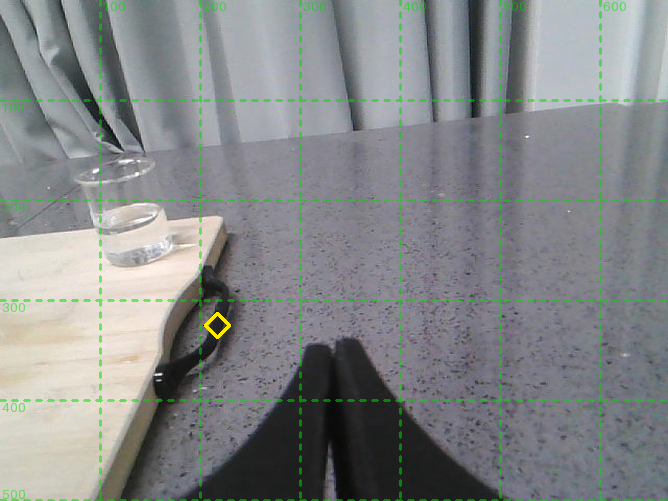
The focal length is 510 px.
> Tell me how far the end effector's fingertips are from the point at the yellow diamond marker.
about 17.2 cm
